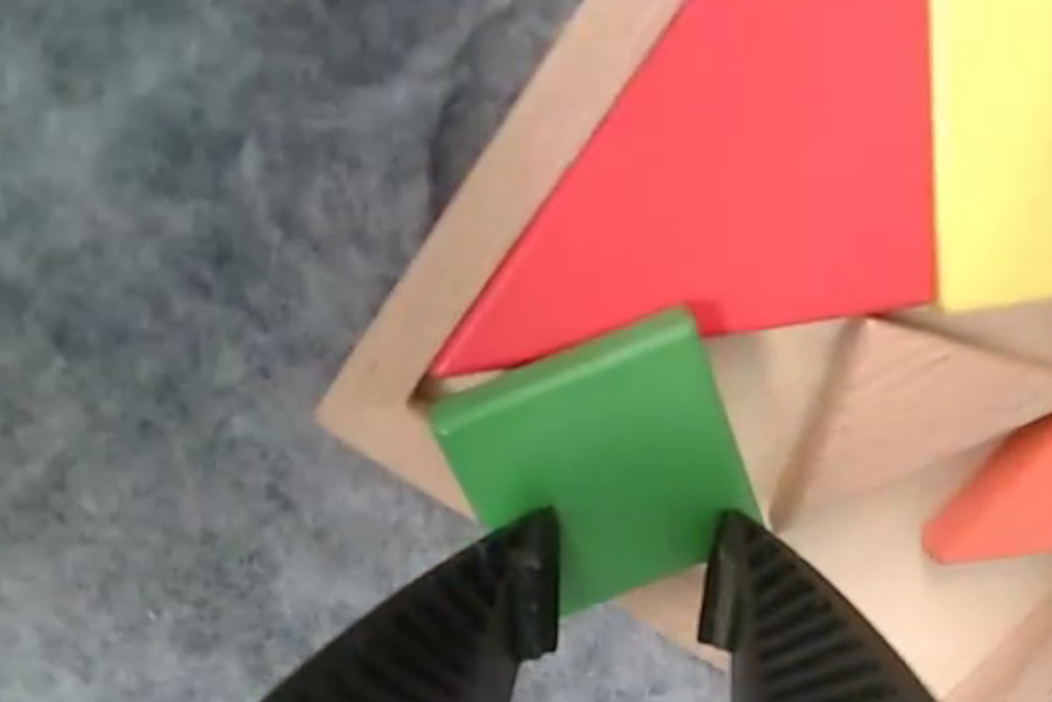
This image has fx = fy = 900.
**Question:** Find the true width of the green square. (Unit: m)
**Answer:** ~0.036 metres

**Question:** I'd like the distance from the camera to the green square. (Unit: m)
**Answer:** ~0.120 metres

